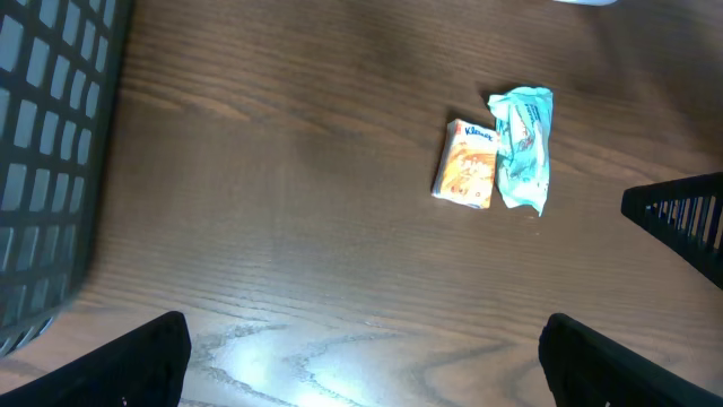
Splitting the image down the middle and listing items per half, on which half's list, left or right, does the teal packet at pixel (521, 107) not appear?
left
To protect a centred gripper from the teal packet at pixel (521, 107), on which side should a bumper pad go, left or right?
right
